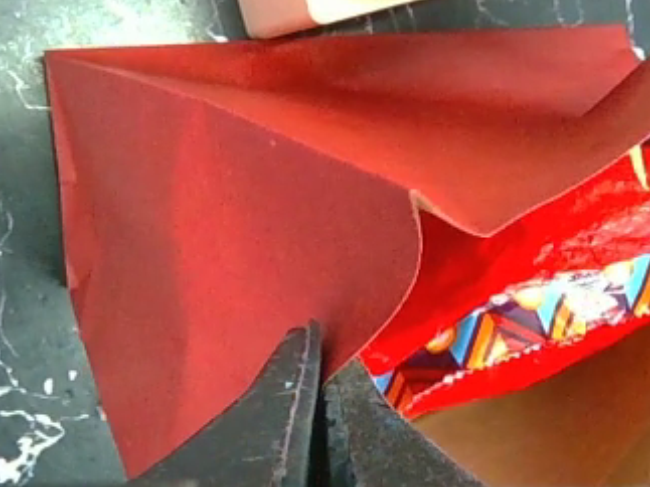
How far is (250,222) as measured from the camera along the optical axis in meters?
0.159

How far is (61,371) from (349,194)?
28.3cm

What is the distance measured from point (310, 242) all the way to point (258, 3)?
0.780ft

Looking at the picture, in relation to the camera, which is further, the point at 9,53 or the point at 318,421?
the point at 9,53

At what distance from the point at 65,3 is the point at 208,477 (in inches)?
12.44

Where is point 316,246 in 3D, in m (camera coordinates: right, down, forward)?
(-0.001, 0.001, 0.138)

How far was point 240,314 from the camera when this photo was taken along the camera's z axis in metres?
0.162

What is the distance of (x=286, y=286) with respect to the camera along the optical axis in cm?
14.6

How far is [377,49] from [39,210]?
0.571ft

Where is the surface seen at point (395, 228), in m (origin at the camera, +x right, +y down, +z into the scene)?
(0.011, -0.002, 0.119)

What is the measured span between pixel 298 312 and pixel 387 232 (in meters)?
0.030

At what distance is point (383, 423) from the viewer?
95mm

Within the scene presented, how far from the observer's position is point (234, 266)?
164mm

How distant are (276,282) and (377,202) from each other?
0.035 metres

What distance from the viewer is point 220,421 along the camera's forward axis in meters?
0.095

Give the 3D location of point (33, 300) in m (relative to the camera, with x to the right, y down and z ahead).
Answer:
(-0.134, 0.026, 0.362)

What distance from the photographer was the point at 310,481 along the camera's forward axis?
3.15 inches

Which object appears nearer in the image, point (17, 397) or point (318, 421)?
point (318, 421)

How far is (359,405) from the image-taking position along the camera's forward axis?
10.0cm

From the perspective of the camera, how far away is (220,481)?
7.6 centimetres
